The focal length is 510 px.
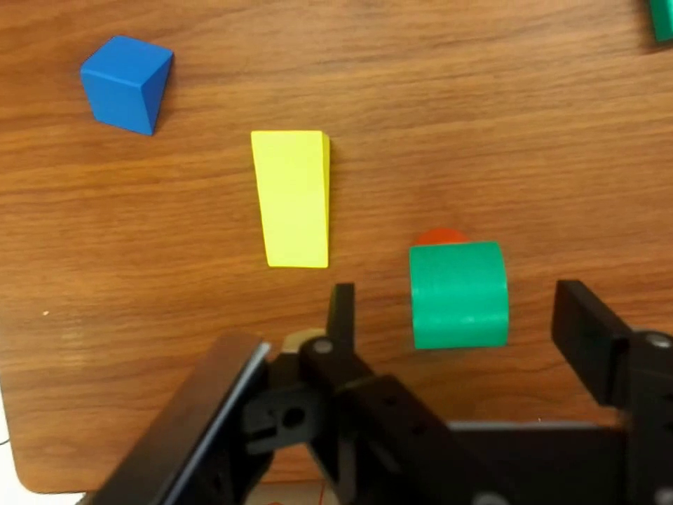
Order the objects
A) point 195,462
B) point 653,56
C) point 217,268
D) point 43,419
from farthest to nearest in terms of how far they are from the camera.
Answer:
point 43,419 → point 217,268 → point 653,56 → point 195,462

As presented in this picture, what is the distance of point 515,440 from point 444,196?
0.166 metres

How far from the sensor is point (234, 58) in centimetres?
24.8

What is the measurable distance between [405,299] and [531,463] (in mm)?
170

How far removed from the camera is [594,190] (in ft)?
0.747

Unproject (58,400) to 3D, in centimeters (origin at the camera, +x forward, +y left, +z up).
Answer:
(28.6, 14.7, -7.9)

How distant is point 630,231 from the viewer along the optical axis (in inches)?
8.96

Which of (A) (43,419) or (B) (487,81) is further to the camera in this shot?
(A) (43,419)

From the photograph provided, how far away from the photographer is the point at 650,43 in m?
0.215

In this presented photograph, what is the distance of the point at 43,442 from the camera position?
0.291 metres

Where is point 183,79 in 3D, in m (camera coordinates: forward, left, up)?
(0.254, 0.073, 0.083)

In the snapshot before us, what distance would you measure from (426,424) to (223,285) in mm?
196

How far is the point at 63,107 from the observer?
0.867ft

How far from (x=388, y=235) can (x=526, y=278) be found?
69 millimetres

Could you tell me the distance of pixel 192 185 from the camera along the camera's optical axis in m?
0.259

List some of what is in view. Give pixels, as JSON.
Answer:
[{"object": "semi cylinder", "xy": [460, 301]}, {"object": "orange cylinder", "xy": [442, 237]}]

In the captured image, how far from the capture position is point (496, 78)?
229 mm

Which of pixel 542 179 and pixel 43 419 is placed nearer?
pixel 542 179
